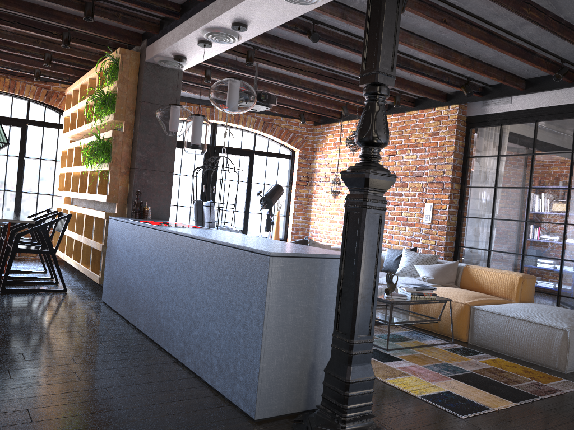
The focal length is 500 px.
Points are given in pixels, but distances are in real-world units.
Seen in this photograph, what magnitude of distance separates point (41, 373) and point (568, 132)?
5.29 meters

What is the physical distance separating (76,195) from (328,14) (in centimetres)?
393

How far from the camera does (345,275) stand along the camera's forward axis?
239cm

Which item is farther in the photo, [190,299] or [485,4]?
[485,4]

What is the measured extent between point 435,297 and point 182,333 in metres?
2.26

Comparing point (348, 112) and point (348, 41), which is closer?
point (348, 41)

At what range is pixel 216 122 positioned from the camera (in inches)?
324

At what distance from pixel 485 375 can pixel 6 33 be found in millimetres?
5673

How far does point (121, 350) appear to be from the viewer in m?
3.38

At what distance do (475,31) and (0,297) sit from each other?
15.9 feet

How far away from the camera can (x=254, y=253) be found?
2545mm

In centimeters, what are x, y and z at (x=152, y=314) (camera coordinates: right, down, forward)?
(-100, 72, 369)

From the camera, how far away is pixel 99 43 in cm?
536

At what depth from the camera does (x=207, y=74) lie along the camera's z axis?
19.6 ft

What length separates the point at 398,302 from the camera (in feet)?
13.2

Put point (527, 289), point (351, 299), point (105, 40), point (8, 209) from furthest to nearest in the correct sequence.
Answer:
point (8, 209) → point (105, 40) → point (527, 289) → point (351, 299)

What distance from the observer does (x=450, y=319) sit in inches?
173

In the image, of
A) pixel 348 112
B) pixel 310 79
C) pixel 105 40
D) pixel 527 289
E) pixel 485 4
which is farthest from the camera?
pixel 348 112

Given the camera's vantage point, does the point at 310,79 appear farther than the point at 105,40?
Yes

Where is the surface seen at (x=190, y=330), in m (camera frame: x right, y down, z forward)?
(-0.60, 0.70, 3.11)

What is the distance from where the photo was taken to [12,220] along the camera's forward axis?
4589 millimetres

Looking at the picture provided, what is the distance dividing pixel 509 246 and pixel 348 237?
400 centimetres

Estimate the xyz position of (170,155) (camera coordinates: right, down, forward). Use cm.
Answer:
(-121, -65, 517)
